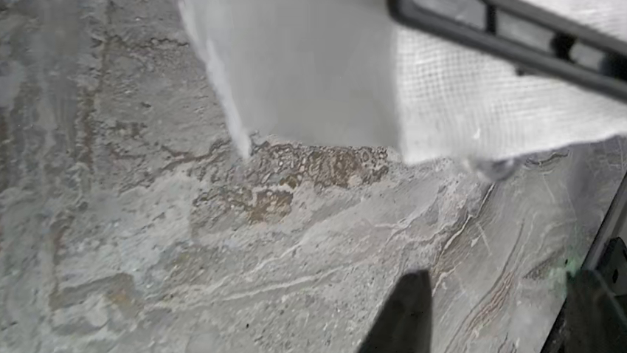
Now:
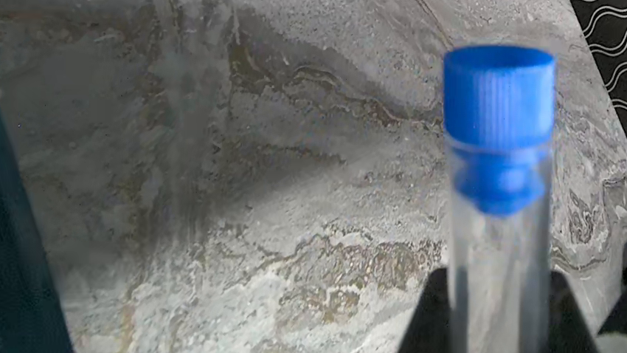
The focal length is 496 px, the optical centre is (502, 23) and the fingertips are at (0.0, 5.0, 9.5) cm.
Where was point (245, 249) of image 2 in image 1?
[144, 150]
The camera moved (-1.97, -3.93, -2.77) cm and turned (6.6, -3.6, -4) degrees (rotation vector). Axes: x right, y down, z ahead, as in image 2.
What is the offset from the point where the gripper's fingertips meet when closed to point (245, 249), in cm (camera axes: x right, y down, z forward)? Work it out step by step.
Match in image 1: (144, 150)
Lens distortion: small
Corrected for the turn = (144, 150) rotated by (-6.6, 3.6, 4) degrees = (169, 182)
Shift in x = 169 - 245 = -76 px
Pixels from centre = 169 - 502 = -333 px
Depth = (focal length * move right - pixels from centre * move ahead) / shift = (496 * (-1.97) - (-333) * (-2.77)) / (-76) = (-977.12 - 922.41) / (-76) = -1899.53 / (-76) = 25.0 cm
Right of the camera ~ -13.0 cm
Down from the camera ~ 10.7 cm
From the fingertips = (right, down, depth) - fingertips = (-13.0, 10.7, 25.0) - (0.0, 5.0, 9.5) = (-13.0, 5.7, 15.5) cm
Between the fingers? no
